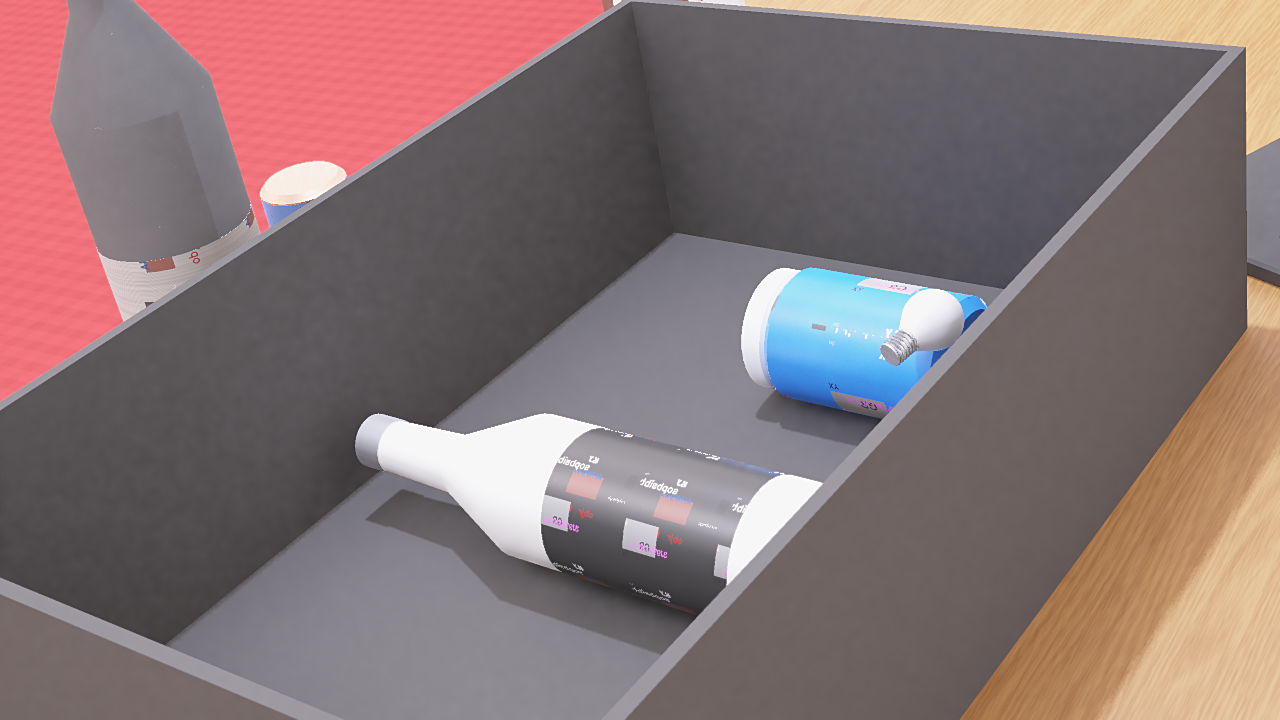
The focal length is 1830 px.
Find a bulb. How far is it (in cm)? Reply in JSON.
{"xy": [925, 326], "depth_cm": 91.7}
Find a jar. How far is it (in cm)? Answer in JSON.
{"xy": [835, 338], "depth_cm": 97.6}
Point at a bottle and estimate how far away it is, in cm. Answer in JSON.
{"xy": [599, 500], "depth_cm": 87.4}
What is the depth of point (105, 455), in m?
0.894
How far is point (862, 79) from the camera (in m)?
1.089
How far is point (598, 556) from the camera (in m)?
0.878
